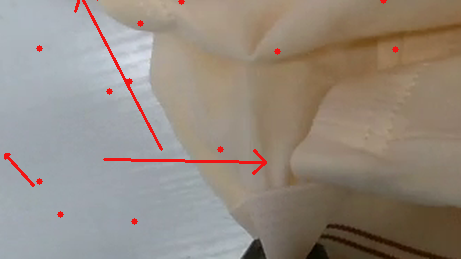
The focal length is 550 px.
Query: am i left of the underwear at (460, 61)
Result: Yep
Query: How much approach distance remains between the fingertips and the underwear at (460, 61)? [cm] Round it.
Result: Approx. 2 cm
